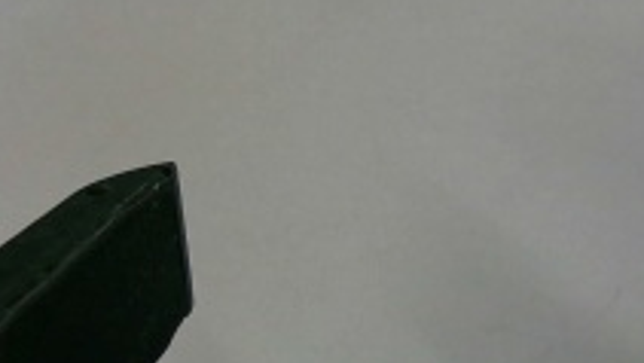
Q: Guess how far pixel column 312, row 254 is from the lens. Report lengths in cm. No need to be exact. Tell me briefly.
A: The depth at pixel column 312, row 254 is 17 cm.
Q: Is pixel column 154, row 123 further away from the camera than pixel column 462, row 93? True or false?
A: true
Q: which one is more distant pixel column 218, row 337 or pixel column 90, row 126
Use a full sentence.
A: Given pixel column 218, row 337 and pixel column 90, row 126, the farther one from the lens is pixel column 90, row 126.
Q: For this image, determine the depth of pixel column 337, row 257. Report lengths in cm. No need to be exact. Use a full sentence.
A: The image puts pixel column 337, row 257 at a depth of 17 cm.
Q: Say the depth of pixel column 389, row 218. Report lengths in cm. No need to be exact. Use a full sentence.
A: The distance between the camera and pixel column 389, row 218 comes out to 17 cm.
